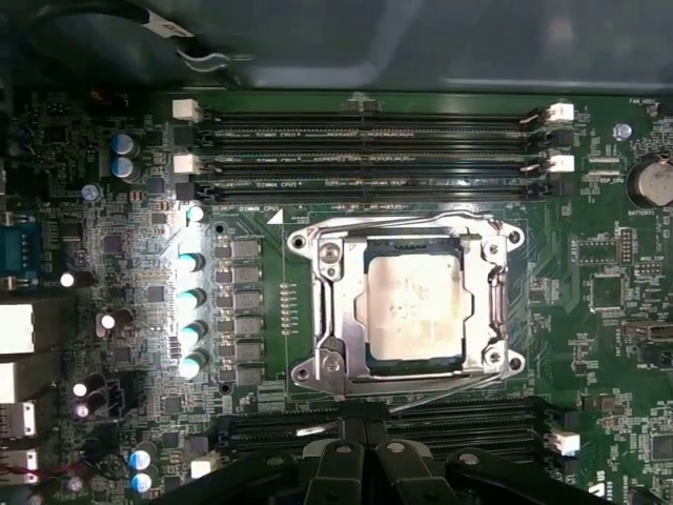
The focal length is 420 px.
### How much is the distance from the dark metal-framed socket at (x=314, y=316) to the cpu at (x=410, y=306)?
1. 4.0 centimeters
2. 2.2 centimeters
1.

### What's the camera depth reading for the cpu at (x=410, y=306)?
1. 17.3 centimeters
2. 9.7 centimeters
1.

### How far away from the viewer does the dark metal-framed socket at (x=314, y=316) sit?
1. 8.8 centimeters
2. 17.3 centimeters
2.

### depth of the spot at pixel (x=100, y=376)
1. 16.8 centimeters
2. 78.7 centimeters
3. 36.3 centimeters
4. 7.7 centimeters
1.

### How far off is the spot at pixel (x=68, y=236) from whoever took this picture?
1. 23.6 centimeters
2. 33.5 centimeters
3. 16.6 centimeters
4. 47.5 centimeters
3.

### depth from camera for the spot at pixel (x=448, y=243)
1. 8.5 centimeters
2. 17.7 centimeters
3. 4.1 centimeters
2.

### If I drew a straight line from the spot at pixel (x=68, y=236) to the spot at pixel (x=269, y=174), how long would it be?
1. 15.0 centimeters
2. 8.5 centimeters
2.

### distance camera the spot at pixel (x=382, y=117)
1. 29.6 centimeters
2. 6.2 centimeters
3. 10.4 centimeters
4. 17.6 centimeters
4.

